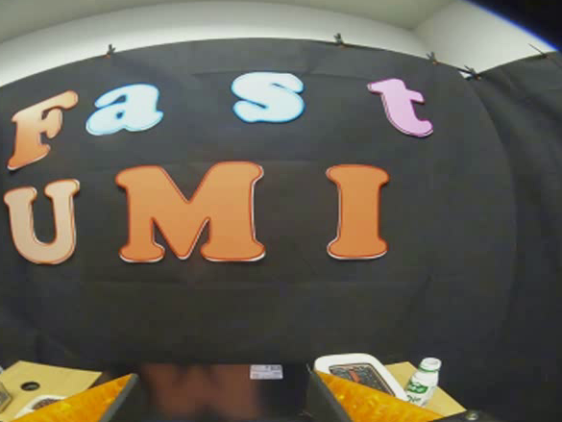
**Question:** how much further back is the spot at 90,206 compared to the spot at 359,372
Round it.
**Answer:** 23 centimeters behind.

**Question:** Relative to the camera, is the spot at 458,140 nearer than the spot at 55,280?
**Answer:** No.

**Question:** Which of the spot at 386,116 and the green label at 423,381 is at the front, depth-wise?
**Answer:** The green label at 423,381 is nearer.

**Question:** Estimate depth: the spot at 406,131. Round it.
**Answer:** It's about 87 centimeters away.

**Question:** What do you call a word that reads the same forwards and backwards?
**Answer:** A palindrome

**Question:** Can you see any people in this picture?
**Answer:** No, nobody is visible.

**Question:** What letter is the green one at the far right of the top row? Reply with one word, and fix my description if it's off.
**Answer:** Pink

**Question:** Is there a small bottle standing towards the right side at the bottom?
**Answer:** Yes, a small white bottle stands there.

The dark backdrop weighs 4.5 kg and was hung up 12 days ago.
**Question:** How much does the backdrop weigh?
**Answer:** 4.5 kg

